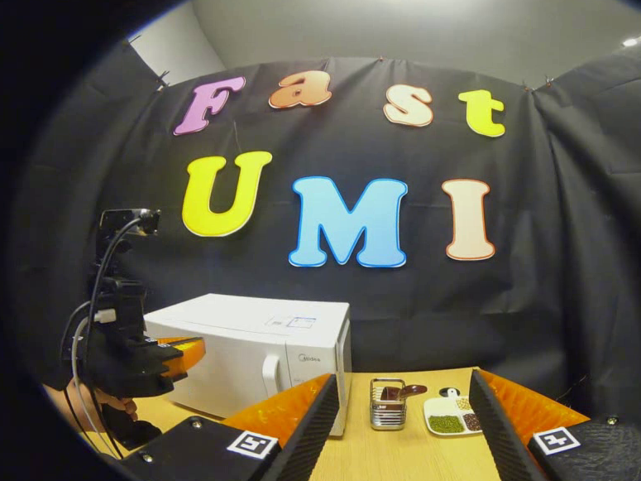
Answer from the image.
The spot at pixel (311,170) is further than the spot at pixel (375,377) by how much, in m?
Approximately 0.211m
Find the depth of the spot at pixel (210,199). In m, please.
Approximately 0.853m
How much distance separates the camera from the spot at pixel (510,363), in m?
Approximately 0.606m
